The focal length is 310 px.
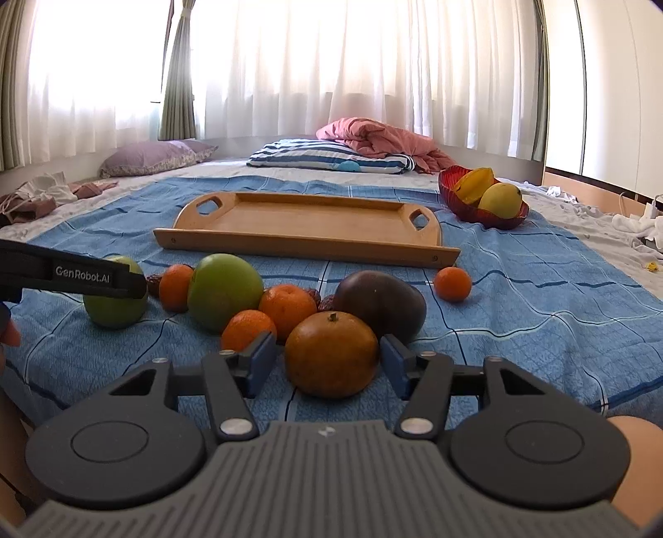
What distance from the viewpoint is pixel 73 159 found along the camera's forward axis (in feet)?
3.168

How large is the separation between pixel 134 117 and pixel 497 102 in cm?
210.7

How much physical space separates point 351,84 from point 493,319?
1743 mm

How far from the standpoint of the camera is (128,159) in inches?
46.85

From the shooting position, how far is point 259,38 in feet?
4.824

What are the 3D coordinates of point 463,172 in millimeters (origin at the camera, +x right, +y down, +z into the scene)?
(316, -215, 659)

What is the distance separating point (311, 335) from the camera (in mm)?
157

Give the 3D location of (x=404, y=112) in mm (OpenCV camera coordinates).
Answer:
(446, -891, 1637)

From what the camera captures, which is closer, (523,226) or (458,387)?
(458,387)

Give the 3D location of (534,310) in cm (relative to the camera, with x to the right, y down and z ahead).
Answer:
(19.8, 4.5, 24.8)

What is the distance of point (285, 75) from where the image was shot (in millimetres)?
1577

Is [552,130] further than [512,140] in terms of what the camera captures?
No

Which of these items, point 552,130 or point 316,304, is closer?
point 316,304

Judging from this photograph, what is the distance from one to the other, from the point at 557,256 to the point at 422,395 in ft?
1.551

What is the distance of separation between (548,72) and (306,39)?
1.485 meters

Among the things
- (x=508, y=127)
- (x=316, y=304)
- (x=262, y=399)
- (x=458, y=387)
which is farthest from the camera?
(x=508, y=127)

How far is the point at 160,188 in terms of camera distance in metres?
0.663

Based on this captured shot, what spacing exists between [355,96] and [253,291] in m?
1.736

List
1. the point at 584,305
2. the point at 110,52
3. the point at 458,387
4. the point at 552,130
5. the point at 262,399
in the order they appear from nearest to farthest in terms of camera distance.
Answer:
the point at 458,387
the point at 262,399
the point at 584,305
the point at 110,52
the point at 552,130

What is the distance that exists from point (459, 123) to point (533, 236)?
1.412m

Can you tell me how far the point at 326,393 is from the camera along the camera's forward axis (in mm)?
152

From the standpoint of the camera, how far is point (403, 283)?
199 millimetres

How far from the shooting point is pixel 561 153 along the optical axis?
1241 mm
